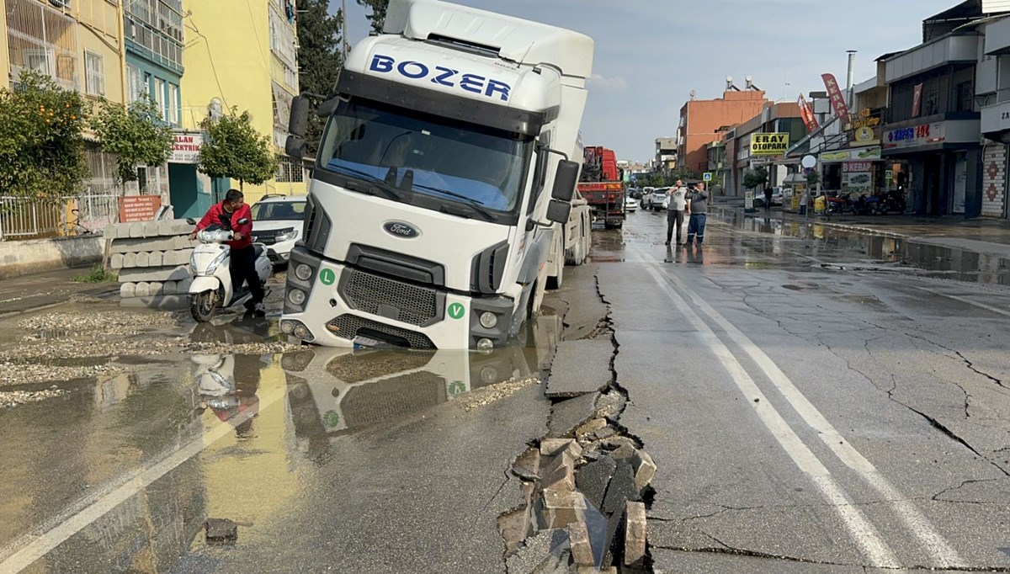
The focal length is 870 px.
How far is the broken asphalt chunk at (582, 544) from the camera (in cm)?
396.5
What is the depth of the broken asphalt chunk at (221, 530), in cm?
425.8
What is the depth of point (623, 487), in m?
4.852
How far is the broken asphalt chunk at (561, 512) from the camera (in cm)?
476.6
